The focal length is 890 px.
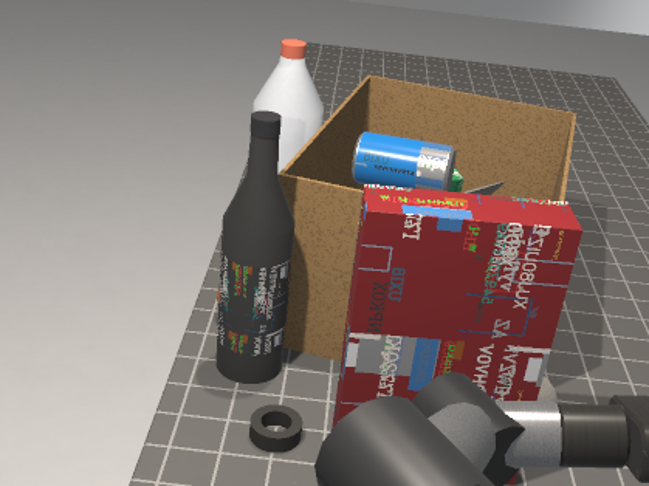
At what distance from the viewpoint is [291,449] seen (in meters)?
0.902

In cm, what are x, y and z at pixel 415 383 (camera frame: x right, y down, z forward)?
(8.5, 13.0, 82.6)

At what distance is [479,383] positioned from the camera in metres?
0.826

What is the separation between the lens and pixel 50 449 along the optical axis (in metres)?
1.750

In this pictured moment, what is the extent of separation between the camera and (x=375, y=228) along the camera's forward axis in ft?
2.461

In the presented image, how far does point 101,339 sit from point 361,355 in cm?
140.1

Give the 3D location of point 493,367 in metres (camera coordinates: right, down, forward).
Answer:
(0.155, 0.115, 0.817)

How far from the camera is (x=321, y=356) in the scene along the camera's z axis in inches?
41.29

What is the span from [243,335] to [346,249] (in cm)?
14.5

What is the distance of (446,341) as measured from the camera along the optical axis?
804 millimetres

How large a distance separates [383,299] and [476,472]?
357 mm

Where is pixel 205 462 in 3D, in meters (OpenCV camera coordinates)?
(-0.117, 0.216, 0.874)

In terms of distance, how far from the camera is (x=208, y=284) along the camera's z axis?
1.169 m

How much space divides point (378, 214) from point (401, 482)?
34.9cm

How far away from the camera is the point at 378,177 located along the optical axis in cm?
112.4

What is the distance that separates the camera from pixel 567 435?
0.681m
